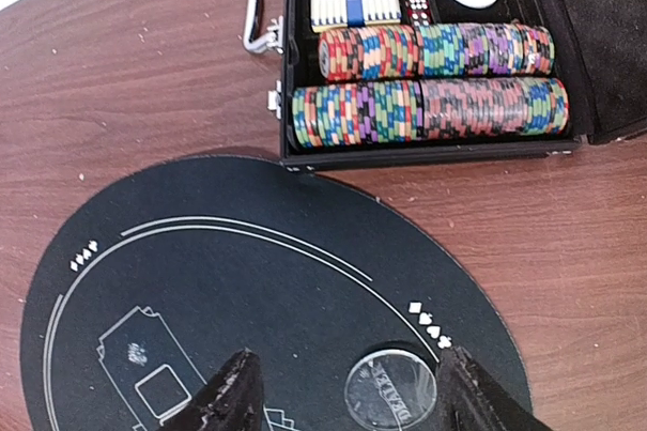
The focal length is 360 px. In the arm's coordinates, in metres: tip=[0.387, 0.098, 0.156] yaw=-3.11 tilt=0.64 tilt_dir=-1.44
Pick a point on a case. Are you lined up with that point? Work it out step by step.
Case: at (622, 85)
Going straight down, the gripper lands at: (366, 305)
Offset right in the image ≈ 0.180 m
Offset up in the image ≈ 0.129 m
Image right, in the arm's axes = (cos(yaw), sin(yaw)) = (cos(-3.11), sin(-3.11)) = (-1.000, -0.032)
Image up, in the arm's axes = (-sin(yaw), cos(yaw)) = (0.032, -1.000)
Move = offset right × image right + offset up × image up = 0.180 × (-1.000, -0.032) + 0.129 × (0.032, -1.000) = (-0.176, -0.135) m
Goal = tip + move = (0.387, 0.098) + (-0.176, -0.135) = (0.211, -0.037) m
Distance to move = √((-0.176)² + (-0.135)²) = 0.222 m
Lined up (within 0.02 m)? 0.222 ≥ 0.02, so no
